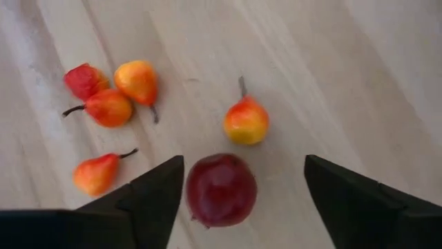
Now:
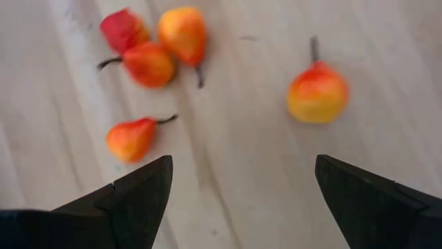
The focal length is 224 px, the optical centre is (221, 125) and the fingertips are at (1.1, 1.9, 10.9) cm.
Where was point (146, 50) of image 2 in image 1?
[105, 96]
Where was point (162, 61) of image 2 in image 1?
[121, 104]
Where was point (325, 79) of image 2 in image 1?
[251, 110]
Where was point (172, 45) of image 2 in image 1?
[128, 91]
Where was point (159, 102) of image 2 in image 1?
[121, 139]
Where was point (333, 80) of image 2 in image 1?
[257, 110]
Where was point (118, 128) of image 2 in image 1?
[84, 166]
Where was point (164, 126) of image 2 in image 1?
[126, 159]
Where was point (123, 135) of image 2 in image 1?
[88, 171]
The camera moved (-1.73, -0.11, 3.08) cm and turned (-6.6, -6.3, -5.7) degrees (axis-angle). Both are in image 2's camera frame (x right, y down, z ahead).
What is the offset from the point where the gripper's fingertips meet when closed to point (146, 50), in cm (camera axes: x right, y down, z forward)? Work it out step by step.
In image 1: (105, 96)
Lens distortion: small, but the parallax is too slight for a reliable depth
Estimated depth ~ 14.1 cm
Right of the camera = (x - centre x) * depth / focal length = (146 - 221) * 14.1 / 224 = -4.7 cm
Down from the camera = (y - centre y) * depth / focal length = (50 - 125) * 14.1 / 224 = -4.7 cm
From the fingertips = (right, down, depth) - fingertips = (-4.7, -4.7, 14.1) - (1.1, 1.9, 10.9) = (-5.8, -6.6, 3.2) cm
Between the fingers? no
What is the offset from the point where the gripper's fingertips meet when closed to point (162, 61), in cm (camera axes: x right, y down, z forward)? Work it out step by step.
In image 1: (121, 104)
Lens distortion: small
With the camera's turn undone = (121, 104) rotated by (6.6, 6.3, 5.7) degrees = (151, 71)
Disparity in x = 151 - 162 = -11 px
Pixels from centre = 151 - 221 = -70 px
Depth = (focal length * move right - pixels from centre * move ahead) / disparity = (224 * (-1.73) - (-70) * 3.08) / (-11) = (-387.52 - (-215.6)) / (-11) = -171.92 / (-11) = 15.6 cm
Right of the camera = (x - centre x) * depth / focal length = (162 - 221) * 15.6 / 224 = -4.1 cm
Down from the camera = (y - centre y) * depth / focal length = (61 - 125) * 15.6 / 224 = -4.5 cm
From the fingertips = (right, down, depth) - fingertips = (-4.1, -4.5, 15.6) - (1.1, 1.9, 10.9) = (-5.2, -6.4, 4.7) cm
Between the fingers? no
